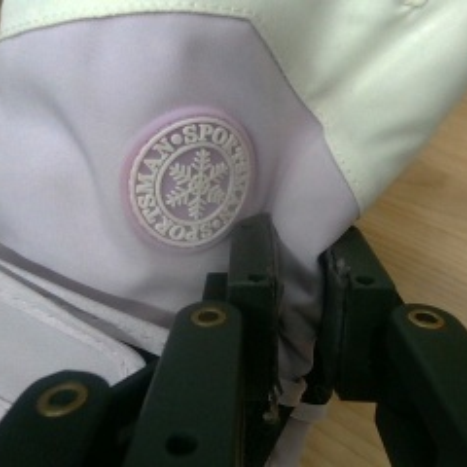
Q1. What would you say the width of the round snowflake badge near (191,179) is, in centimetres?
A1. 2.7 centimetres.

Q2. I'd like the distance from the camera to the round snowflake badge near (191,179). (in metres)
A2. 0.085 metres.

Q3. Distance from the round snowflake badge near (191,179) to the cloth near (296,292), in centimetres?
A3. 3.3 centimetres.

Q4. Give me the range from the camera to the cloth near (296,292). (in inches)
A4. 3.6 inches.

